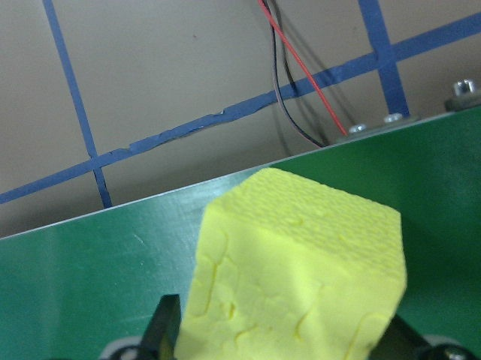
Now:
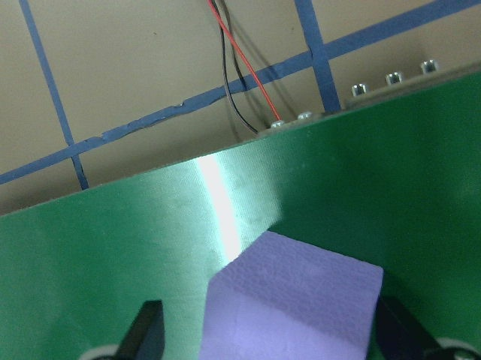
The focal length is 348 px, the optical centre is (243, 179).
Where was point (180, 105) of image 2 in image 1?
[221, 113]
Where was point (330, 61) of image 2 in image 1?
[398, 63]
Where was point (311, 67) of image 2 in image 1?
[375, 71]
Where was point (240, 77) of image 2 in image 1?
[291, 82]
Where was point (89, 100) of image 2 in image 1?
[116, 109]
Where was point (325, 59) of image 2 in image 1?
[392, 61]
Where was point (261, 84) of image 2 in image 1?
[319, 88]
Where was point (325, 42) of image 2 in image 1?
[392, 42]
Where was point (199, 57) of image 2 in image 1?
[244, 61]
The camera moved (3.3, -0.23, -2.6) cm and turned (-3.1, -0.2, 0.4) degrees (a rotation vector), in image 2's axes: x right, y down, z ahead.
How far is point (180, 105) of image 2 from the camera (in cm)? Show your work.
Match in image 1: (221, 113)
Lens distortion: small
Corrected for the turn = (221, 113) rotated by (3.1, 0.2, -0.4) degrees = (221, 93)
Shift in x = 221 - 180 = 41 px
Pixels from centre = 221 - 243 = -22 px
Depth = (focal length * move right - pixels from centre * move ahead) / shift = (348 * 3.3 - (-22) * (-2.6)) / 41 = (1148.4 - 57.2) / 41 = 1091.2 / 41 = 26.6 cm
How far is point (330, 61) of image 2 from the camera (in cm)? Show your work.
Match in image 1: (398, 63)
Lens distortion: small
Corrected for the turn = (398, 63) rotated by (3.1, 0.2, -0.4) degrees = (402, 40)
Shift in x = 402 - 330 = 72 px
Pixels from centre = 402 - 243 = 159 px
Depth = (focal length * move right - pixels from centre * move ahead) / shift = (348 * 3.3 - 159 * (-2.6)) / 72 = (1148.4 - (-413.4)) / 72 = 1561.8 / 72 = 21.7 cm
